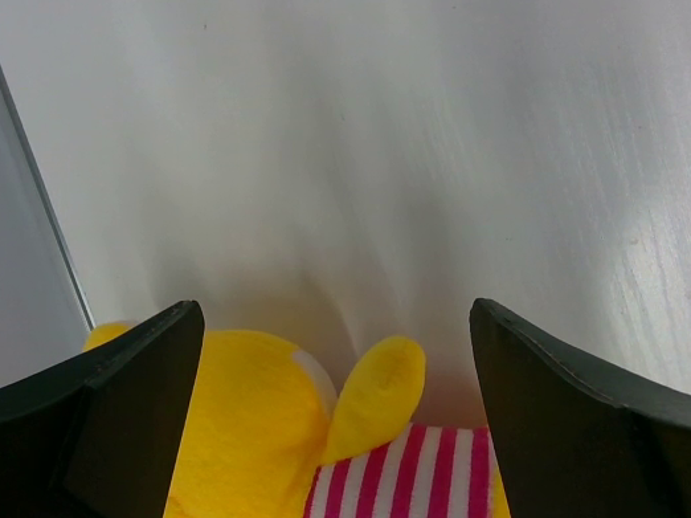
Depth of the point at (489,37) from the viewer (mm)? 181 millimeters from the camera.
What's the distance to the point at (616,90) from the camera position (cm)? Somewhere near 17.1 centimeters.
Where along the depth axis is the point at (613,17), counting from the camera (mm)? Roughly 166 millimeters.
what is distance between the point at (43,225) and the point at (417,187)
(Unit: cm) Somewhere around 27.7 centimeters.
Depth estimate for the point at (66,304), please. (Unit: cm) Roughly 36.2 centimeters from the viewpoint.
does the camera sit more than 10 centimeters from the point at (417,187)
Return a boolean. True
